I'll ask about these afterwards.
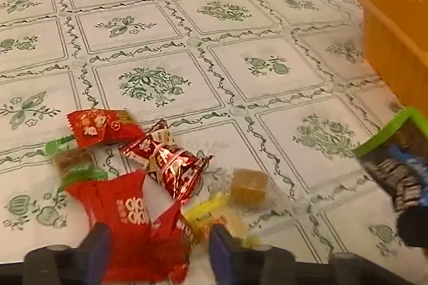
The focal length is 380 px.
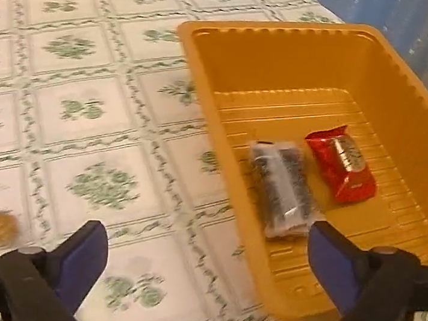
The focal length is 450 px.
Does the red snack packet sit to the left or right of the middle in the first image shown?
left
